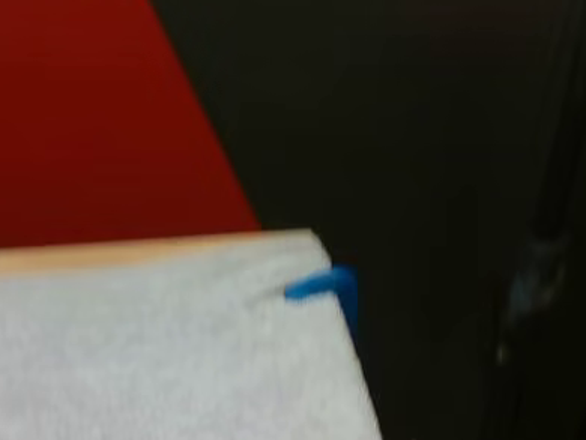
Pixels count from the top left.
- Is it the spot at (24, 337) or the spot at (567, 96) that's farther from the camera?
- Between the spot at (567, 96) and the spot at (24, 337), the one that lies farther from the camera is the spot at (567, 96).
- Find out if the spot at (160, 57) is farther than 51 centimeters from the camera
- yes
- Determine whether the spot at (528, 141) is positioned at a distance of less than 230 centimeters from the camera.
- yes
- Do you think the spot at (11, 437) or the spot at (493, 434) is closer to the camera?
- Of the spot at (11, 437) and the spot at (493, 434), the camera is closer to the spot at (11, 437).
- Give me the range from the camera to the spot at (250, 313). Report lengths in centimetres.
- Seen from the camera, the spot at (250, 313) lies at a depth of 65.5 centimeters.
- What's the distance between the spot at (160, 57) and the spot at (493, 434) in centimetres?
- The distance separating the spot at (160, 57) and the spot at (493, 434) is roughly 54.2 centimeters.
